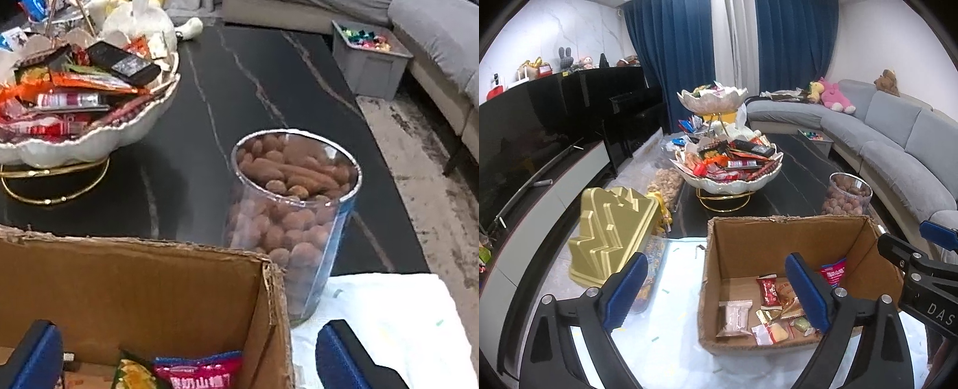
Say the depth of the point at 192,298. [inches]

9.4 inches

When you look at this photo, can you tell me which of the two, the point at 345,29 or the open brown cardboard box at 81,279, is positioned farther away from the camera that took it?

the point at 345,29

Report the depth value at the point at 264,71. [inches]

29.5 inches

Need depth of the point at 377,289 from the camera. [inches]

15.4 inches

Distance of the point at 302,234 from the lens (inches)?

11.2 inches

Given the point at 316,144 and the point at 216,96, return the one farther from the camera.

the point at 216,96

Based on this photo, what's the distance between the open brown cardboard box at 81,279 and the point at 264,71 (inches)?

23.8 inches

